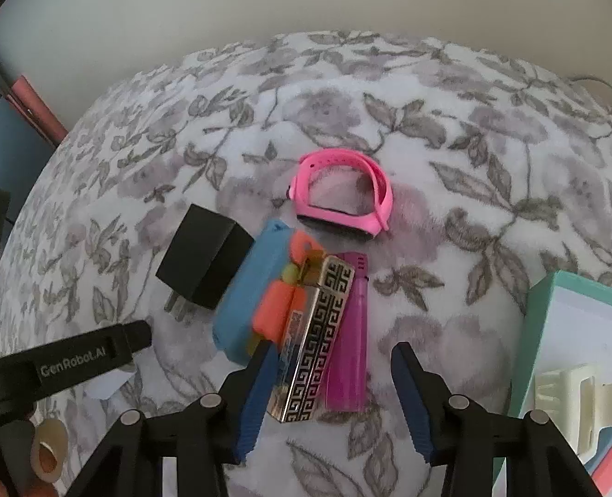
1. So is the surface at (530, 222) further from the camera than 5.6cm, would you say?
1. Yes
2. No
1
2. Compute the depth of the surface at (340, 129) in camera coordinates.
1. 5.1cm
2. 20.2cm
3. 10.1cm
2
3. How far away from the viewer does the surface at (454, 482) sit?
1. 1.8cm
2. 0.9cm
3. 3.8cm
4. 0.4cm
3
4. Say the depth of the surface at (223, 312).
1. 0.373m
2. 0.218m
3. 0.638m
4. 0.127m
4
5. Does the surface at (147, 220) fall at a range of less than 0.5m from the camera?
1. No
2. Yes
2
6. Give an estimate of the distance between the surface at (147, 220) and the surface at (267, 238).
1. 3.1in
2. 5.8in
2
